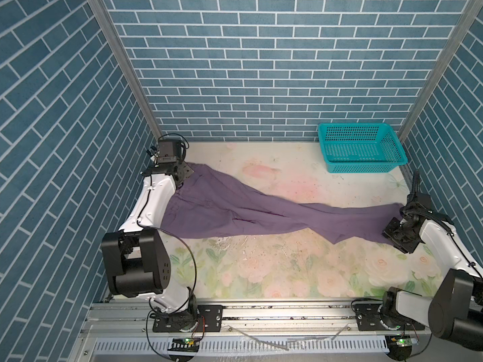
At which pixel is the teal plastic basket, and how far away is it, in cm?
(353, 147), 121.7 cm
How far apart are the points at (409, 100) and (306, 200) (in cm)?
63.7
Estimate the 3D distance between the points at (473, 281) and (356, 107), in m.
0.831
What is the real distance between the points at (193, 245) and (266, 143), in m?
0.583
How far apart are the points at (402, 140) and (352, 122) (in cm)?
28.0
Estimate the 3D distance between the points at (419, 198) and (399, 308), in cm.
29.5
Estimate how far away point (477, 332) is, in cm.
41.7
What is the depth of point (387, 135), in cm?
117.0
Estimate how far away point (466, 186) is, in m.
0.842
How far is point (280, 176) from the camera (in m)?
1.118
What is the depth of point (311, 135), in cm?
125.0
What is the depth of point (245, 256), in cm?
87.6
